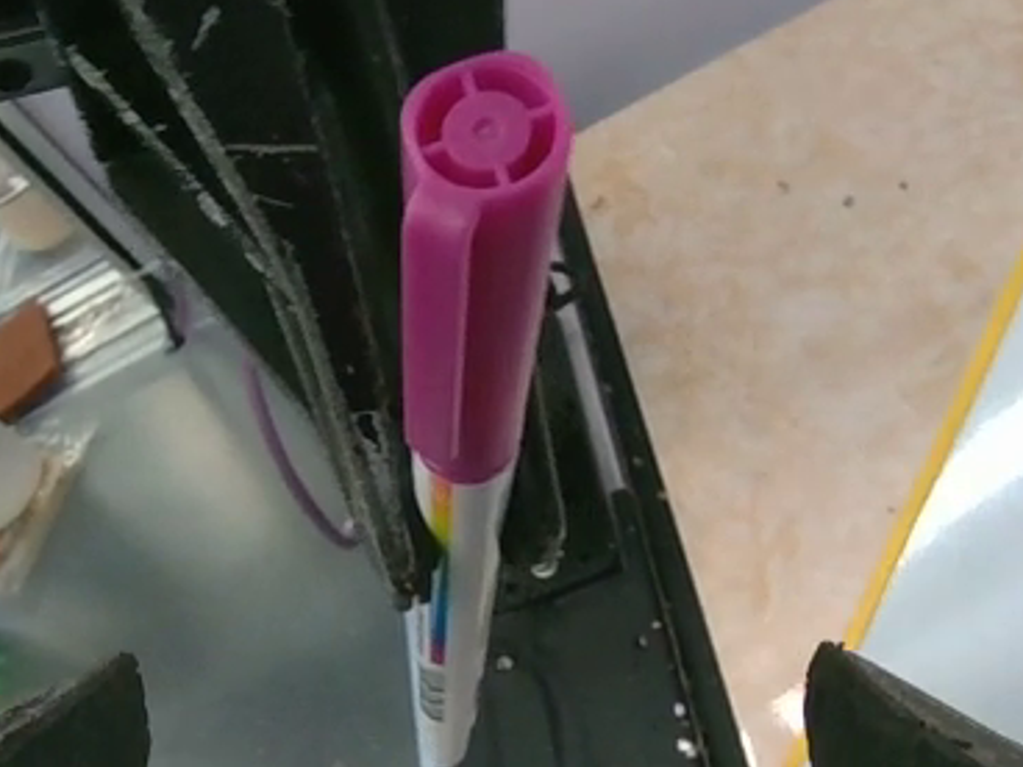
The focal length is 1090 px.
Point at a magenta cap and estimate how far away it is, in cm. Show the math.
Pixel: (487, 120)
Edges: (401, 266), (546, 266)
Apparent span = 546 - 401 = 145 px
Physical span ≈ 1.1 cm
Distance = focal length × physical span / apparent span = 1090 × 1.1 / 145 = 8.3 cm
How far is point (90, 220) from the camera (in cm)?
78.1
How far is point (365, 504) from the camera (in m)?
0.125
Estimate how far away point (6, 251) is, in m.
1.067
